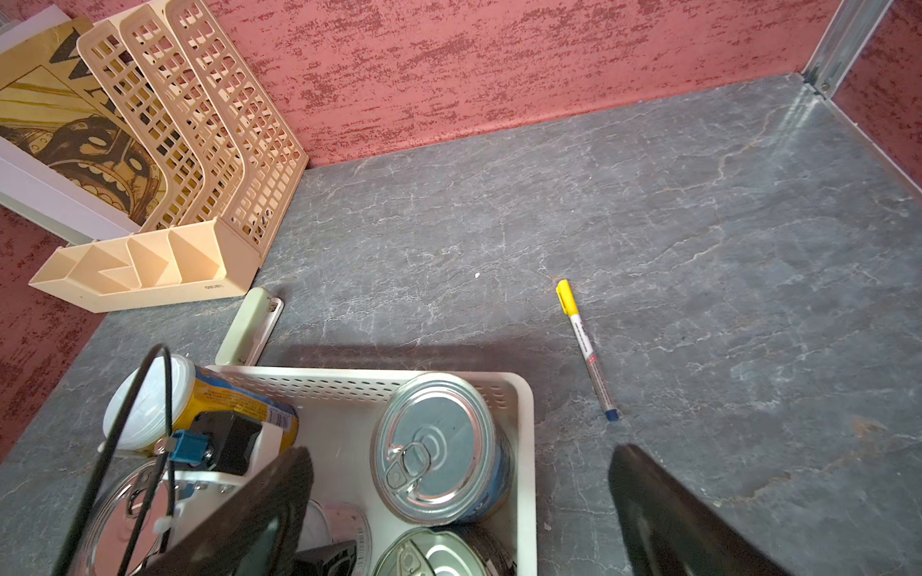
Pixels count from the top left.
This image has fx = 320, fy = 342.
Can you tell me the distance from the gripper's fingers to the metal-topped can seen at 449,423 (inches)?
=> Something like 5.0 in.
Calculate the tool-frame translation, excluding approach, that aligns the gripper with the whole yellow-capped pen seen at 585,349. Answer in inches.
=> It's 5.0 in right and 4.3 in down.
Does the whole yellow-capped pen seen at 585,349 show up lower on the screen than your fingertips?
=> No.
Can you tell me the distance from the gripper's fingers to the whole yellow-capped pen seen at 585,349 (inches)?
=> Something like 10.2 in.
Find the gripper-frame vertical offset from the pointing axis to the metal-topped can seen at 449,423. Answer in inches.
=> Move 3.5 in down.
